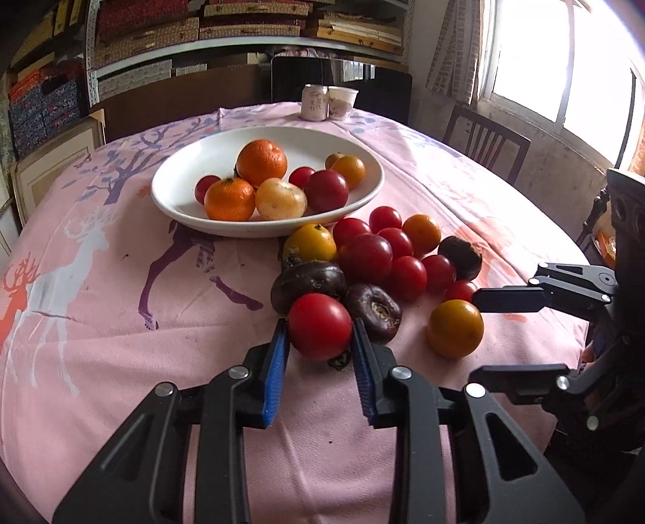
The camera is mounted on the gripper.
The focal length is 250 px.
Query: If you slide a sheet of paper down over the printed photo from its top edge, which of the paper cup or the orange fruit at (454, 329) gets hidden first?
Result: the paper cup
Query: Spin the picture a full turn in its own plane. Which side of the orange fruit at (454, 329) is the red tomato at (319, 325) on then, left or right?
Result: left
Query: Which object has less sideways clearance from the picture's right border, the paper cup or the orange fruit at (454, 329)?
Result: the orange fruit
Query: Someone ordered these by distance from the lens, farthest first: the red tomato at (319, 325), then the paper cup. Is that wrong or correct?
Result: wrong
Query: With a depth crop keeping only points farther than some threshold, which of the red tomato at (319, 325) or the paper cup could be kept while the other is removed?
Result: the paper cup
